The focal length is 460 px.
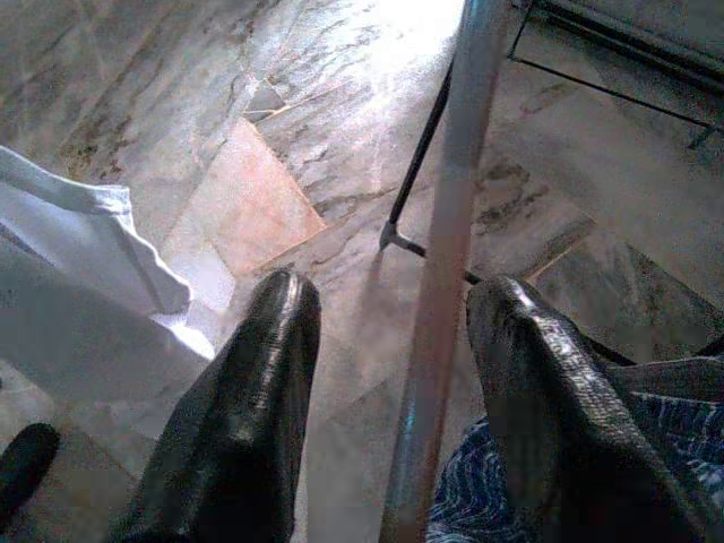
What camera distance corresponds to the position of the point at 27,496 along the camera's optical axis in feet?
2.031

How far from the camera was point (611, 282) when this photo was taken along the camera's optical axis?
0.796 m

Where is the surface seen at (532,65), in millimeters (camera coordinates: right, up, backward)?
(373, 443, -993)

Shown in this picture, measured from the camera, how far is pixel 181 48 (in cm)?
96.8

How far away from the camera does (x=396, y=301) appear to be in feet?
2.501

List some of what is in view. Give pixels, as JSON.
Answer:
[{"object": "pale rod", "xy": [447, 226]}]

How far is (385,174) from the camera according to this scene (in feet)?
2.843

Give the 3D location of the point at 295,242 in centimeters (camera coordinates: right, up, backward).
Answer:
(-11.5, 4.4, -80.0)

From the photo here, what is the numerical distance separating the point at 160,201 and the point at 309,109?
34.2 cm

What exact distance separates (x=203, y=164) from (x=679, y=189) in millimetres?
922

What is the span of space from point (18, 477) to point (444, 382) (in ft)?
2.436

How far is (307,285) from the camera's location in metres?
0.093

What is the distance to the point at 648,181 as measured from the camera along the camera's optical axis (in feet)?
2.935

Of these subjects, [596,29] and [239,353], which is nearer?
[239,353]

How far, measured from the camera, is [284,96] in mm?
931

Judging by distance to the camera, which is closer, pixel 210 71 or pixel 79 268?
pixel 79 268

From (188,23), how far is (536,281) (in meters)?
0.909
